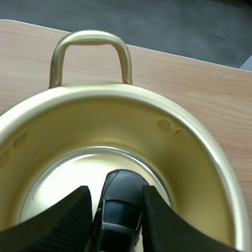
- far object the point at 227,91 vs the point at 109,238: the point at 227,91
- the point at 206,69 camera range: 11.5 in
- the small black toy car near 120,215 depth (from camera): 4.2 in
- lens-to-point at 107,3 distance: 57.0 in
